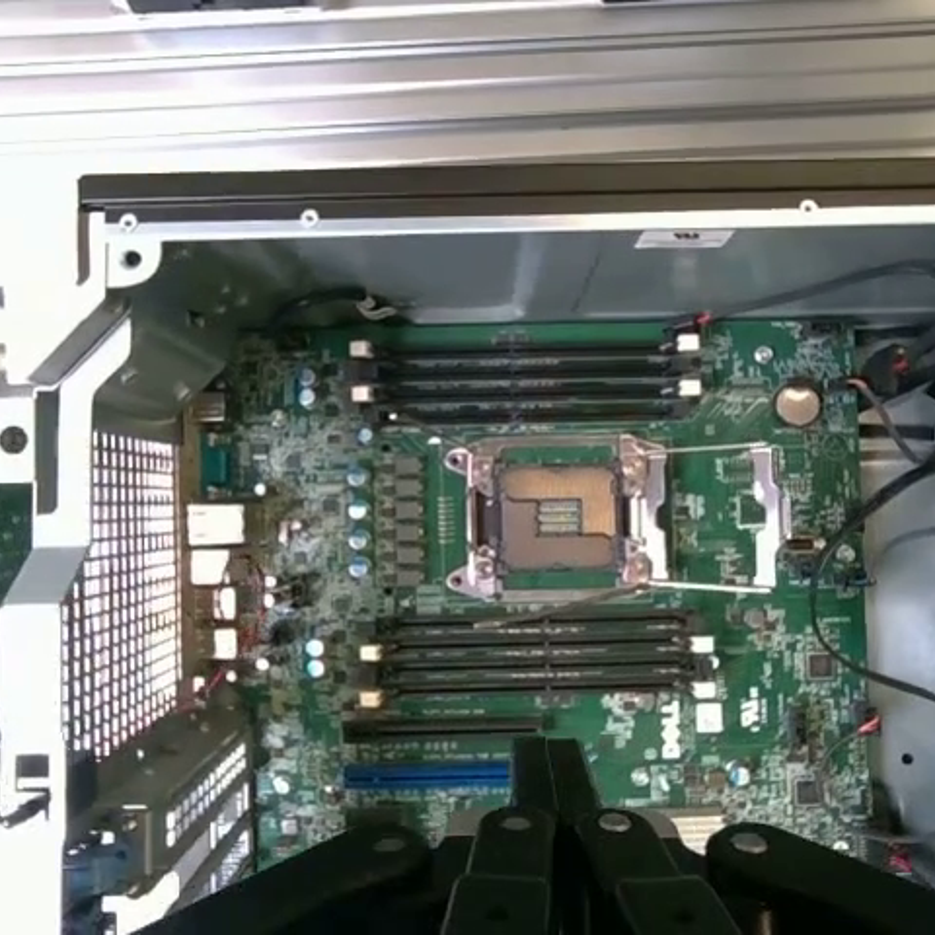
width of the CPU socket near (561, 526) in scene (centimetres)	8.6
